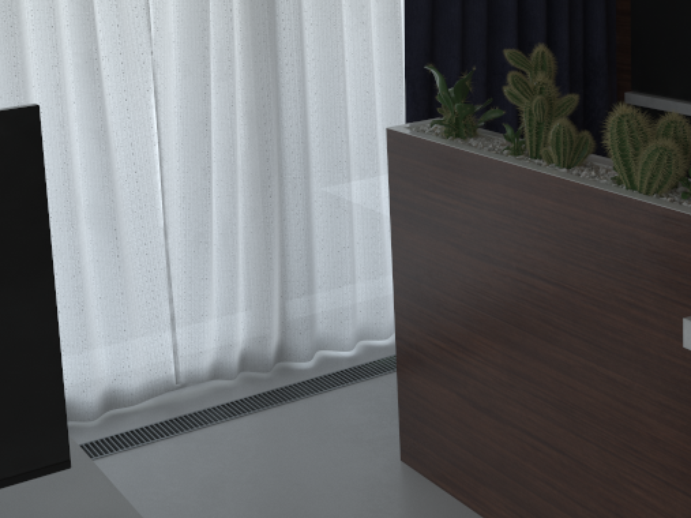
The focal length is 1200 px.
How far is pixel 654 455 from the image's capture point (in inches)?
107

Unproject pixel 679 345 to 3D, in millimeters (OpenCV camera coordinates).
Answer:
(663, 163, 2571)

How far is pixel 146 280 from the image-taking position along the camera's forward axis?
383 cm

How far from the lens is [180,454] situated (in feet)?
11.9

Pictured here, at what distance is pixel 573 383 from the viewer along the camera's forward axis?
2877 millimetres

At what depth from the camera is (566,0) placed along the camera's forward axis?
4.35 m

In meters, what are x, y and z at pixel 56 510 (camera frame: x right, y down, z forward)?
(-0.55, 0.48, 2.36)

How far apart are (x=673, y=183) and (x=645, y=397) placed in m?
0.46

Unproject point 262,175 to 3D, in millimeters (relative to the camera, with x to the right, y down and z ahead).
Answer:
(-268, -269, 3935)

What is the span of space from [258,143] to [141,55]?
0.52 m

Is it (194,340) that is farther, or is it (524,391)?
(194,340)

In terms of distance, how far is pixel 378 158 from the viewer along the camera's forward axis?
4.18 metres

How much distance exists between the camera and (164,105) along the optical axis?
369 centimetres

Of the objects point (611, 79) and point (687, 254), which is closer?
point (687, 254)

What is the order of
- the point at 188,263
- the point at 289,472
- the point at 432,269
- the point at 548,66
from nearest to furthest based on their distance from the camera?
the point at 548,66 < the point at 432,269 < the point at 289,472 < the point at 188,263

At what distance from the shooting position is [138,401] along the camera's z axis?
3.92 metres

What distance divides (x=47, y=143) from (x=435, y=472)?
4.74 feet

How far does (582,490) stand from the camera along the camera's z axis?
294 centimetres

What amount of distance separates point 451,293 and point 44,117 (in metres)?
1.31

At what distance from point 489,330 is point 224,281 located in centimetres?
117

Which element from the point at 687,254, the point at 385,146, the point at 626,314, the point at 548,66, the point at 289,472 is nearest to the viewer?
the point at 687,254

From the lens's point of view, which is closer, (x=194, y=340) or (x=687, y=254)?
(x=687, y=254)

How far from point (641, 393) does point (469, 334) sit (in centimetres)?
57
